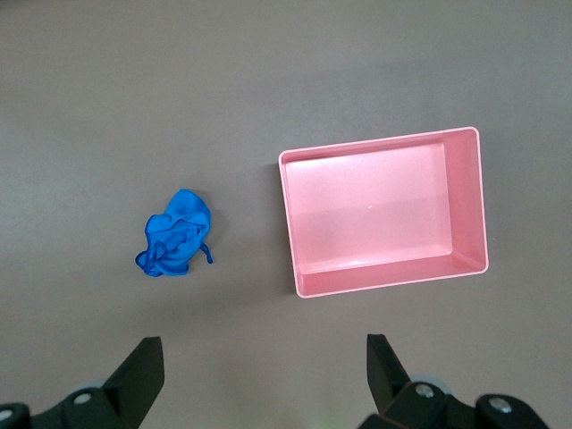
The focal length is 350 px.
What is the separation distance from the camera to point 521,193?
2.144 ft

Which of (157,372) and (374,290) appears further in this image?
(374,290)

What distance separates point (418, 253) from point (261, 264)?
0.301 m

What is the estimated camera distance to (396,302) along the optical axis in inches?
26.42

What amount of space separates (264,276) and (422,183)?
0.344 metres

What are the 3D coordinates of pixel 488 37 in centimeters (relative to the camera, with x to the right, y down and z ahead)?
(36.4, -32.3, 62.2)

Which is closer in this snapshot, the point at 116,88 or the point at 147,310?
the point at 116,88

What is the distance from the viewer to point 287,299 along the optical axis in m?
0.668

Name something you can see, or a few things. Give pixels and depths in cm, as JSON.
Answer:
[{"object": "cloth", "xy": [174, 234], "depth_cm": 61.3}]

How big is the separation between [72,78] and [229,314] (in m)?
0.519

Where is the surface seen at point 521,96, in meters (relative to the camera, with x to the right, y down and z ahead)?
(0.432, -0.220, 0.634)

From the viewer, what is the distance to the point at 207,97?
0.624m

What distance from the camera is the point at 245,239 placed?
0.655 metres

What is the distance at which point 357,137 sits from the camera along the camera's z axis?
2.085 ft

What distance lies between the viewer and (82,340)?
0.669 metres

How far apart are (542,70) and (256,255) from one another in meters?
0.629

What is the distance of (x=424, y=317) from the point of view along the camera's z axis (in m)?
0.676

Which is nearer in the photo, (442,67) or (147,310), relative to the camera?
(442,67)
